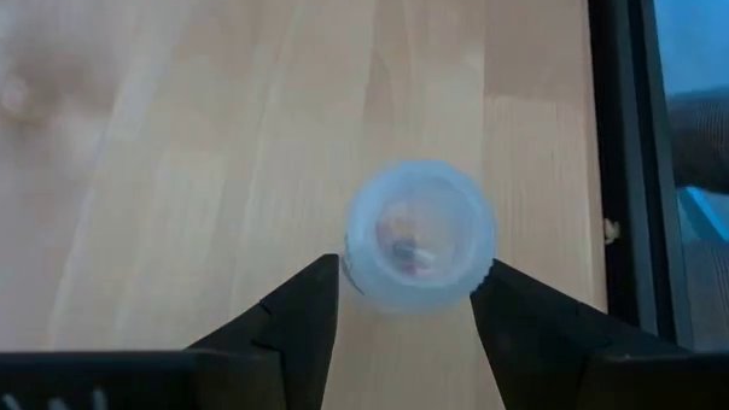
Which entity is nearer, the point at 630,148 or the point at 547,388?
the point at 547,388

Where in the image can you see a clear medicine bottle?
(420, 233)

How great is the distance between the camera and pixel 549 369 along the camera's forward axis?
2.51 inches

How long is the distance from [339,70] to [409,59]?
30mm

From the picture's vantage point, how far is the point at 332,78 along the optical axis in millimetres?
157

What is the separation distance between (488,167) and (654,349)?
10.2cm

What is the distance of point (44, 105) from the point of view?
0.146 meters

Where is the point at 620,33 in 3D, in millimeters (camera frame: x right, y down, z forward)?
(114, -77, 172)

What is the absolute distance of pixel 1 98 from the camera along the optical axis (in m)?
0.146

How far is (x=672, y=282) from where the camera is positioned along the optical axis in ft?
0.462

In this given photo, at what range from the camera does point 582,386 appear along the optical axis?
0.055 metres

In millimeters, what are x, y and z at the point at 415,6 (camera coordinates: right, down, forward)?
(22, -87, 170)

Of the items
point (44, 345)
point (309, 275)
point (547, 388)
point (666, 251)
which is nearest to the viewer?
point (547, 388)

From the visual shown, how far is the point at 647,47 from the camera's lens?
6.71 inches

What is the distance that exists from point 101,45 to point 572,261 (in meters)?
0.201

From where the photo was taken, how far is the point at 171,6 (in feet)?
0.530

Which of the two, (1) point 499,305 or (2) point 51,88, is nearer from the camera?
(1) point 499,305

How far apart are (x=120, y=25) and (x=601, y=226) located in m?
0.207
